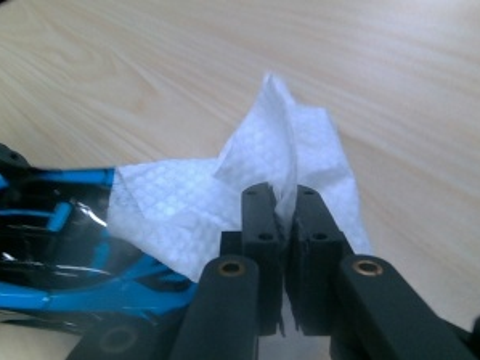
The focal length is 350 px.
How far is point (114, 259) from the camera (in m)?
0.107
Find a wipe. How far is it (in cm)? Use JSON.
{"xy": [175, 196], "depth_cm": 10.3}
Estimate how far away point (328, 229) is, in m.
0.075
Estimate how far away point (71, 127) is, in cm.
21.3
